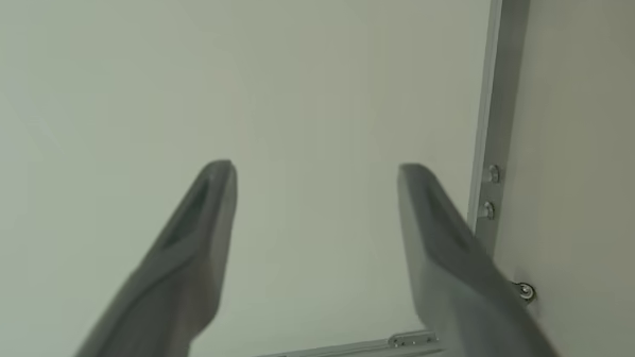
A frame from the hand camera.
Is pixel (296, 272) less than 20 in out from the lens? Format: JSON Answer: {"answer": false}
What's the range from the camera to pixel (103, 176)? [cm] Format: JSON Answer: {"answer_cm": 90.1}
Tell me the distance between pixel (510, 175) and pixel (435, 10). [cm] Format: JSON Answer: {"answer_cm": 37.6}
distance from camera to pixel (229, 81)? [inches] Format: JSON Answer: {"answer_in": 33.4}
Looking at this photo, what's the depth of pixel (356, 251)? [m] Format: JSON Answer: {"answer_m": 1.071}
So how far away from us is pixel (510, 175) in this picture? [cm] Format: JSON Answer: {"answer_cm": 102.9}
